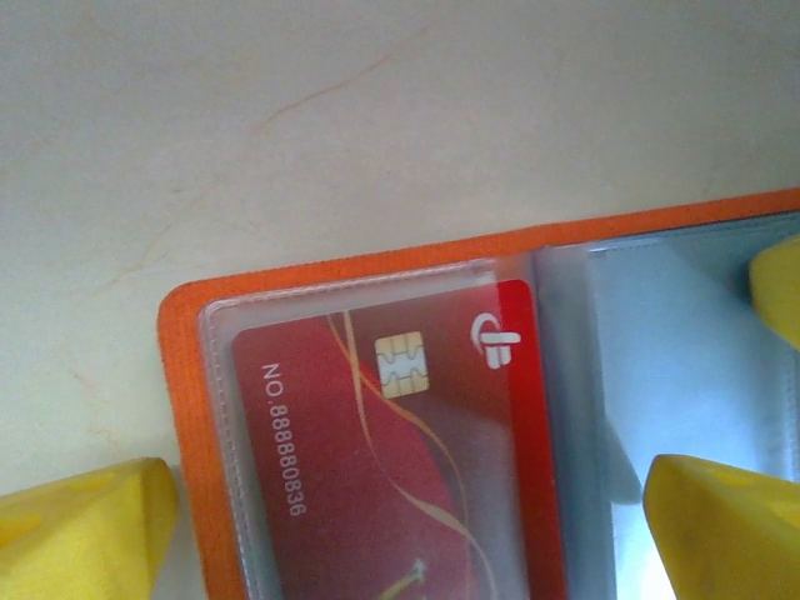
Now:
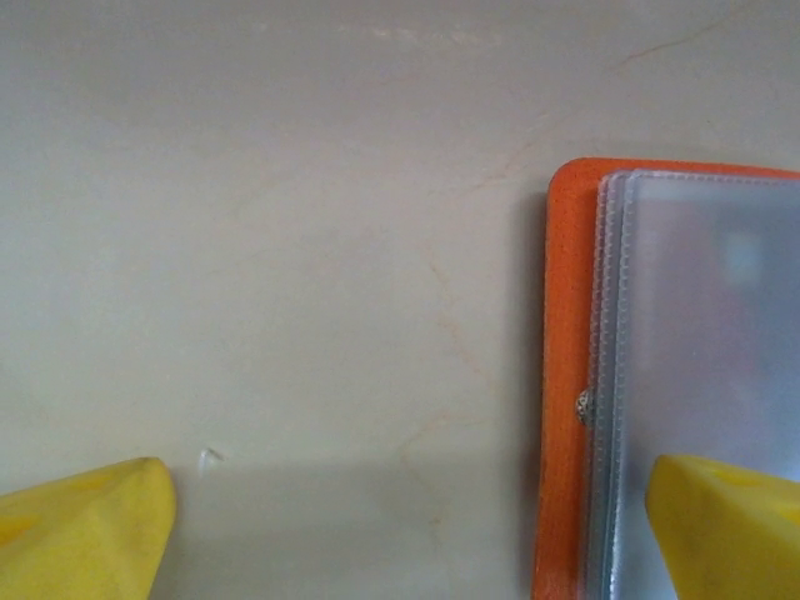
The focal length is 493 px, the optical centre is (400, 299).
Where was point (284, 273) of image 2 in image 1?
out of view
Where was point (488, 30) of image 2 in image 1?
[100, 105]
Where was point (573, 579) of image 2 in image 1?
out of view
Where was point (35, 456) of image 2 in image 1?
out of view
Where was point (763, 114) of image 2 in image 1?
[458, 155]
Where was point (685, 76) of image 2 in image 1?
[353, 124]
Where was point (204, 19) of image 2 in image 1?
out of view
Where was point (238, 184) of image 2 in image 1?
out of view
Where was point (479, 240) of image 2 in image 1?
[123, 338]
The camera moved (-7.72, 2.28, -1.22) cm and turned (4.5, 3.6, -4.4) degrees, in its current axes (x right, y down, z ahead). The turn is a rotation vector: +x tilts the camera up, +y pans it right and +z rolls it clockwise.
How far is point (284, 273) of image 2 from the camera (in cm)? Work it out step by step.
Same point in image 1: out of view, so can't triangulate
Depth by eye ≈ 9.7 cm
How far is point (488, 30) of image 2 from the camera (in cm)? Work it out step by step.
Same point in image 1: (100, 105)
Lens distortion: small
Without the rotation = (100, 105) rotated by (-4.5, -3.6, 4.4) degrees = (80, 118)
Disparity in x = 80 - 488 = -408 px
Pixels from centre = 80 - 400 = -320 px
Depth = (focal length · move right - pixels from centre · move ahead) / disparity = (493 · (-7.72) - (-320) · (-1.22)) / (-408) = (-3805.96 - 390.4) / (-408) = -4196.36 / (-408) = 10.3 cm
